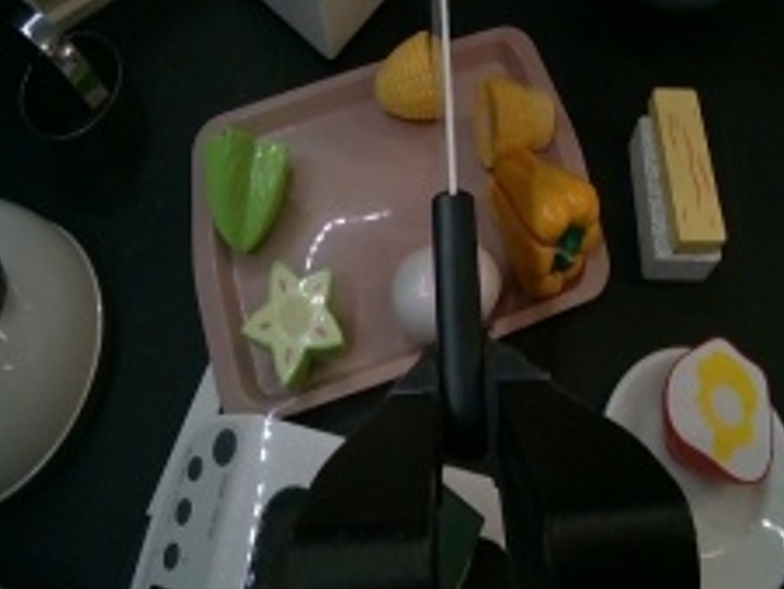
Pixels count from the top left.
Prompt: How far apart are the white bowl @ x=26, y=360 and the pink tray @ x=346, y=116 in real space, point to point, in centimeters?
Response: The distance is about 17 centimeters.

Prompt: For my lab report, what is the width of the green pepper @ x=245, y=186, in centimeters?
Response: It measures about 4 centimeters.

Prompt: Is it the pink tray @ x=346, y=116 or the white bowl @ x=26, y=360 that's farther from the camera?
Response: The pink tray is the farther one.

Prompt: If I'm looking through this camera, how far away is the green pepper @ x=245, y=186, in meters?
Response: Roughly 0.27 meters from the viewpoint.

